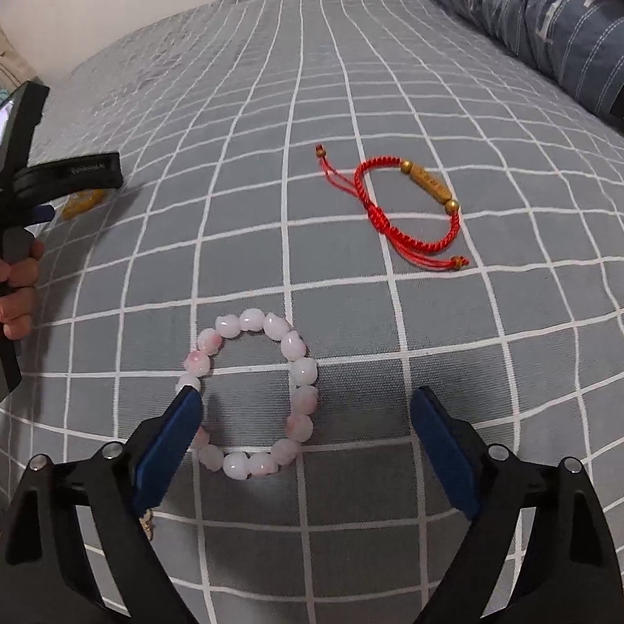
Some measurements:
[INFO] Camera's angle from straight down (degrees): 22 deg
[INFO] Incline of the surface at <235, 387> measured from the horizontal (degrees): 0 deg
